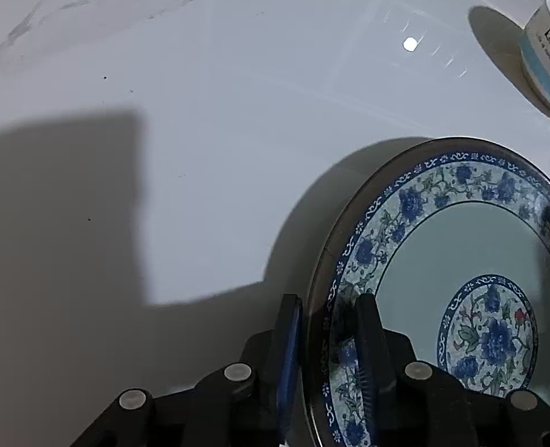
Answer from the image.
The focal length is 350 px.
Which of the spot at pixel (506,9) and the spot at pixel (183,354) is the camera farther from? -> The spot at pixel (506,9).
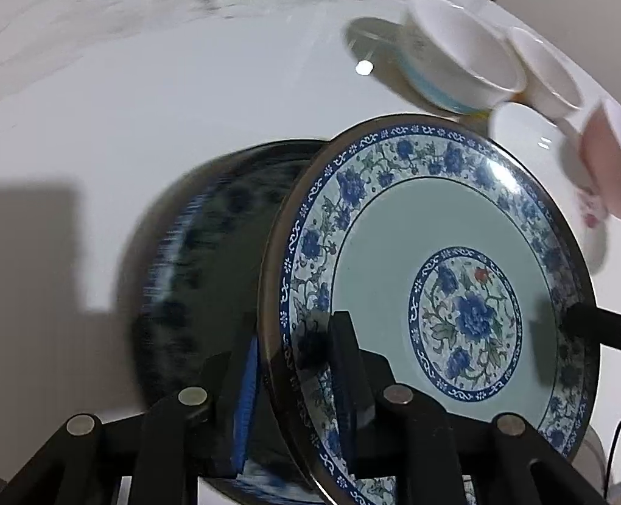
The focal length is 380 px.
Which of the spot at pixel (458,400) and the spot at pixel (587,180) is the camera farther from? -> The spot at pixel (587,180).
